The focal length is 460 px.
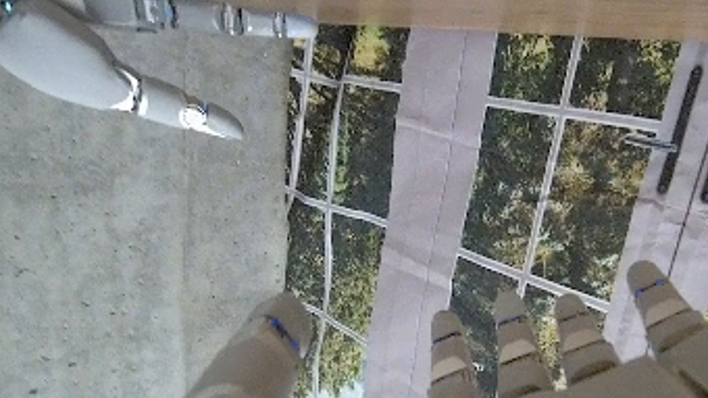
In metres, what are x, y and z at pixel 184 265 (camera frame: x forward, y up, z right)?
(0.915, -0.118, -0.295)

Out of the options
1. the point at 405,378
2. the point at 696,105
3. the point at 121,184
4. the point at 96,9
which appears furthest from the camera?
the point at 121,184

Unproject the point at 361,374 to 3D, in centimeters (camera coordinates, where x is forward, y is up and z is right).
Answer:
(81.7, -28.9, 1.4)

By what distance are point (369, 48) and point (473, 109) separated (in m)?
0.218

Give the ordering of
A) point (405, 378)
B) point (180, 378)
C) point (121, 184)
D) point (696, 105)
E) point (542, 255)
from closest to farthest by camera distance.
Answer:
point (696, 105) < point (542, 255) < point (405, 378) < point (121, 184) < point (180, 378)

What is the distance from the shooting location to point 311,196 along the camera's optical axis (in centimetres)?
90.9

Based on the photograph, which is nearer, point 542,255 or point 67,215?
point 542,255

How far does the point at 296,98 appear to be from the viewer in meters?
0.927

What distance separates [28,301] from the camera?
2.532 ft

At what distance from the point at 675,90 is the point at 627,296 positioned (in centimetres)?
21.3

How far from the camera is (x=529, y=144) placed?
0.585 metres

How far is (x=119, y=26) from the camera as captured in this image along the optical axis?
0.327 meters

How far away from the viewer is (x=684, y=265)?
17.16 inches

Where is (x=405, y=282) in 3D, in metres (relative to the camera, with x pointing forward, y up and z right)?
(0.740, -0.124, 0.084)

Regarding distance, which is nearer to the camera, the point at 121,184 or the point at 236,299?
the point at 121,184

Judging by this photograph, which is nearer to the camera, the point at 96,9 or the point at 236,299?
the point at 96,9

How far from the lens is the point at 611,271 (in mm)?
494

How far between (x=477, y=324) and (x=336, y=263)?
0.313 meters

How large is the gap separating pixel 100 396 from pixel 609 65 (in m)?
0.912

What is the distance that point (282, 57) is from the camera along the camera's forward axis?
95.0 centimetres

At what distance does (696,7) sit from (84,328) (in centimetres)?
90.8

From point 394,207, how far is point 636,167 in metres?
0.375

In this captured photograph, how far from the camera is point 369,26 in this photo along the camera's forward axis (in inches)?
30.75
